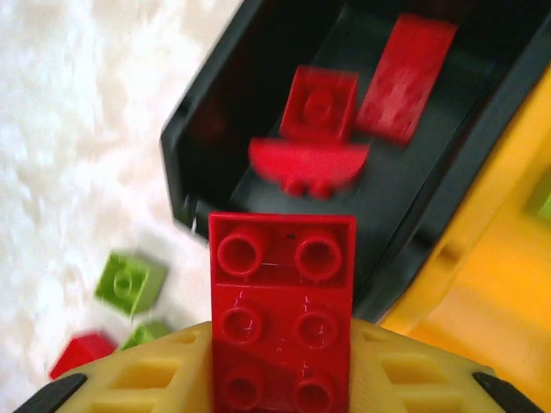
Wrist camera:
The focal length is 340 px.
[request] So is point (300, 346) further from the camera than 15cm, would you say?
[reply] no
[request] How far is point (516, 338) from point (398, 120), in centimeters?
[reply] About 12.8cm apart.
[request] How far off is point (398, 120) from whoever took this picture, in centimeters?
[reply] Looks like 18.4cm.
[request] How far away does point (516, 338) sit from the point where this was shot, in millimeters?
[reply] I'd estimate 171mm.
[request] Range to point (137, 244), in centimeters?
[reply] Somewhere near 23.7cm.
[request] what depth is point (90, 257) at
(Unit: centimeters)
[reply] Somewhere near 24.5cm.
